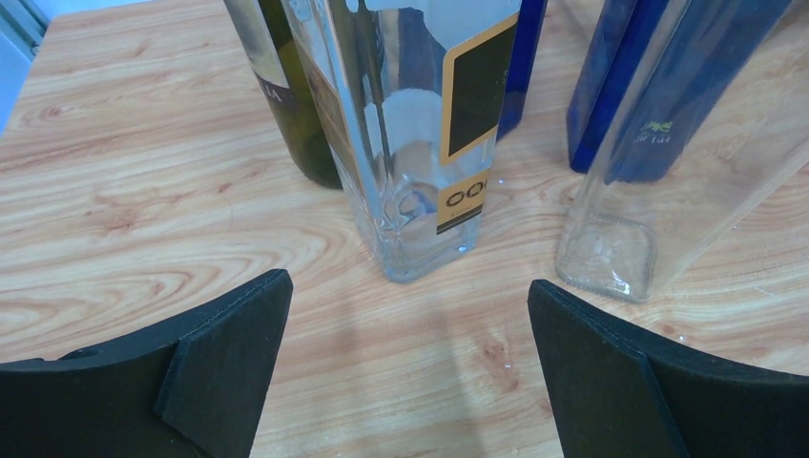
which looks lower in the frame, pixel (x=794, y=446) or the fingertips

Pixel (x=794, y=446).

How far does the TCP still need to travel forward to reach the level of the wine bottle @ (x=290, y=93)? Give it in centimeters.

10.7 centimeters.

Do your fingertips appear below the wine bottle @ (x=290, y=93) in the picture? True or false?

True.

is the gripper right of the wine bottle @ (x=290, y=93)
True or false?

True.

